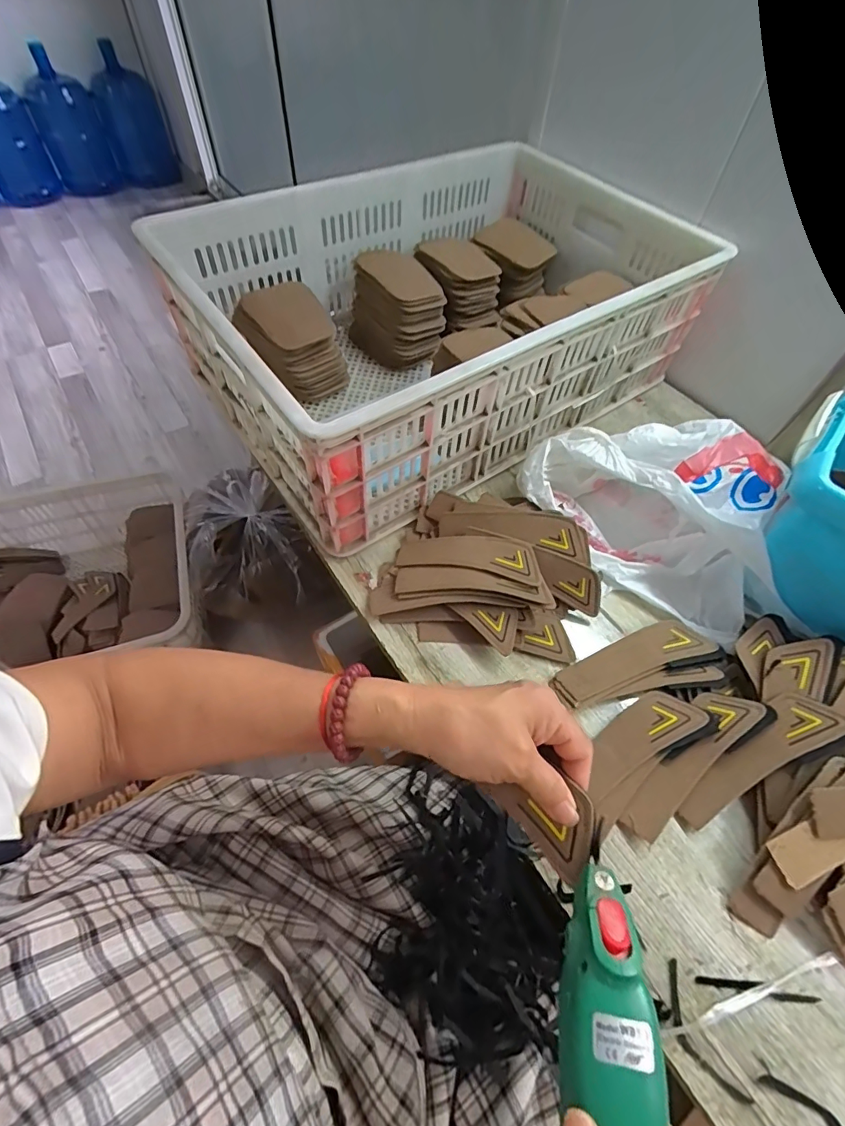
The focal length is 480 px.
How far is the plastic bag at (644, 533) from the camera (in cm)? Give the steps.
Edges: (517, 481), (788, 481)
True span: about 30.5 cm
Span in the image = 788 - 517 = 271 px
Depth = focal length * true span / span in the image = 480 * 30.5 / 271 = 54.0 cm
